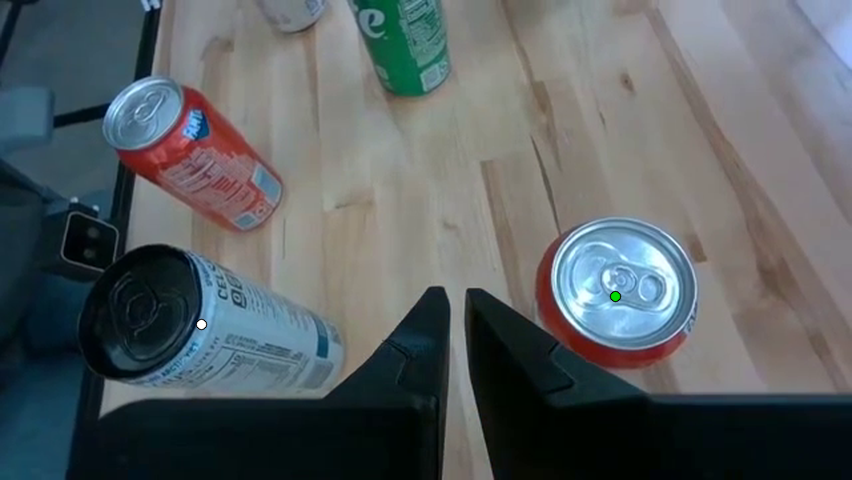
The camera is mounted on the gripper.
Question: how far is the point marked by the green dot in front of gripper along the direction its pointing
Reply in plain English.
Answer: Roughly 53 millimetres.

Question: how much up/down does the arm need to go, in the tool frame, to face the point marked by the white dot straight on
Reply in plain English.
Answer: 33 millimetres down.

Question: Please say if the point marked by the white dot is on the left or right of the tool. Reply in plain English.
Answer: Left, as far as I can tell.

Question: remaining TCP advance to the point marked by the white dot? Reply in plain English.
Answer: About 47 millimetres, forward only.

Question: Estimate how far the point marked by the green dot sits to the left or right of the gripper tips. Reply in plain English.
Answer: Close to 63 millimetres to the right.

